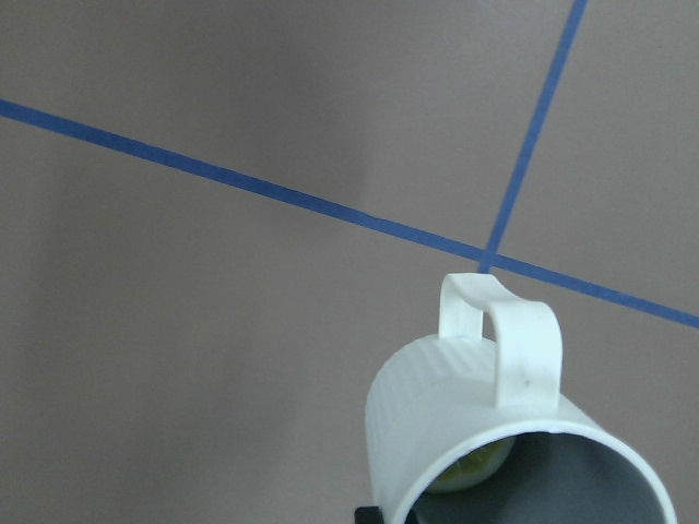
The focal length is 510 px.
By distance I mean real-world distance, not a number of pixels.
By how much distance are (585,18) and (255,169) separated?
25.8cm

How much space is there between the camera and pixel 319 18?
0.33 meters

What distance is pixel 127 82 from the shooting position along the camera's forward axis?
320 millimetres

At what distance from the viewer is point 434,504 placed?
0.23 m

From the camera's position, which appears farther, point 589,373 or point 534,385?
point 589,373

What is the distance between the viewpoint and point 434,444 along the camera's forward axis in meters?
0.15

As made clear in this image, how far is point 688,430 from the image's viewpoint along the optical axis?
1.484ft

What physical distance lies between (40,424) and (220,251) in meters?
0.18

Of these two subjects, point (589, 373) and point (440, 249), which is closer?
point (440, 249)

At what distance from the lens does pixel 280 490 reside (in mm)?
397

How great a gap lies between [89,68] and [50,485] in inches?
11.48

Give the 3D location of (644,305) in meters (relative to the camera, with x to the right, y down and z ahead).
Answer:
(0.243, 0.033, 0.418)

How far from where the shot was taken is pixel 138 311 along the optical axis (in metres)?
0.35

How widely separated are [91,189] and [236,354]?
0.485 ft

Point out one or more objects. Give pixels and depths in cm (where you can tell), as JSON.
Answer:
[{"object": "cup", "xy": [438, 425], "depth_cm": 15.7}, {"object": "lemon", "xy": [475, 467]}]

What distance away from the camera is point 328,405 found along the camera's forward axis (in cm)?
38.9

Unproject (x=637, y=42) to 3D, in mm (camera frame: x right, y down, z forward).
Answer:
(210, -164, 370)

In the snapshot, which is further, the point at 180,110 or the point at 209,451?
the point at 209,451
